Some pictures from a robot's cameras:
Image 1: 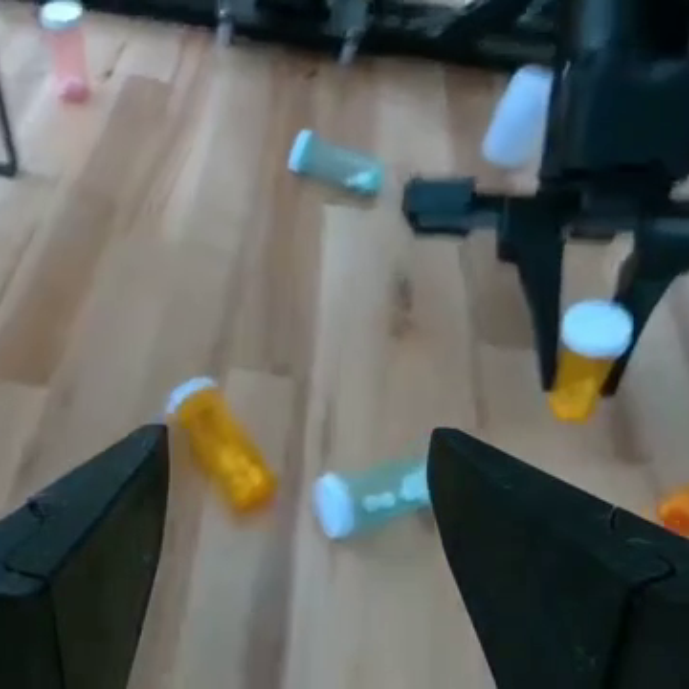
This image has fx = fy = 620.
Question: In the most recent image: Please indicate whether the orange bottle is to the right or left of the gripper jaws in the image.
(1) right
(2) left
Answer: (2) left

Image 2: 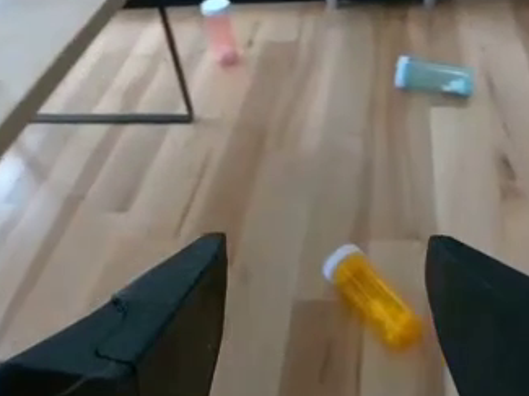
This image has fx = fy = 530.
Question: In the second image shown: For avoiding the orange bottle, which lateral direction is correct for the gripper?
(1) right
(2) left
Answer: (2) left

